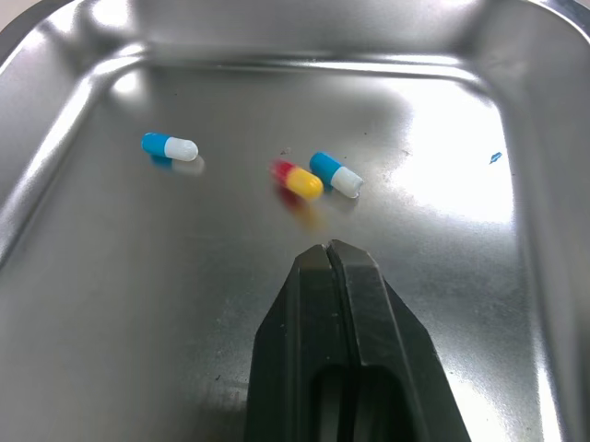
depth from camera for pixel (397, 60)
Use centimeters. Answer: 14.1 cm
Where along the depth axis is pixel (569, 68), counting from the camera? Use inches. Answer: 4.4 in
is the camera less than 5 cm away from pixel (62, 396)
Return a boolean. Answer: False
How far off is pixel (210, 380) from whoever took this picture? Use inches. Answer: 3.5 in
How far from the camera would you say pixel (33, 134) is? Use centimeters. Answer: 12.8 cm
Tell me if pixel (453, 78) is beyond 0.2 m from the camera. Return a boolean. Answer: False
